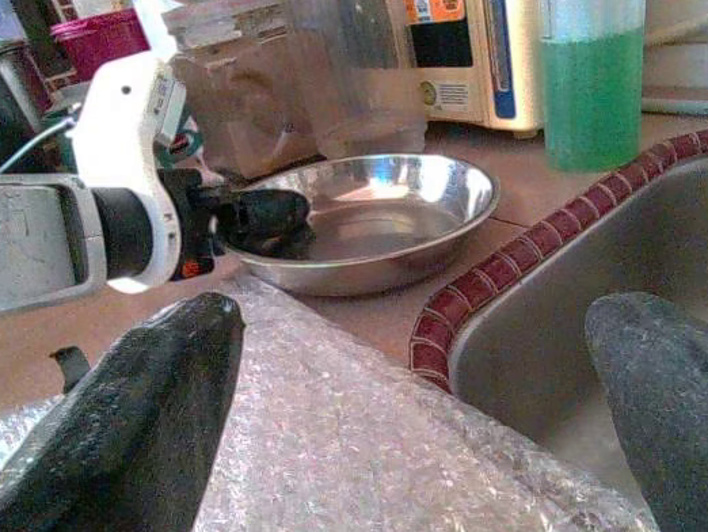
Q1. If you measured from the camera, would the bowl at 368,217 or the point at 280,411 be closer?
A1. point at 280,411

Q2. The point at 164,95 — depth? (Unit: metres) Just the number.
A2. 0.281

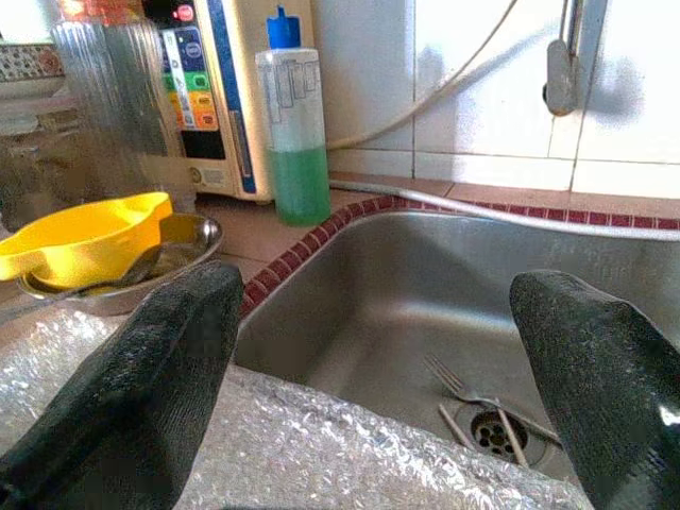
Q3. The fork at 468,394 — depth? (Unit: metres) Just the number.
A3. 0.431

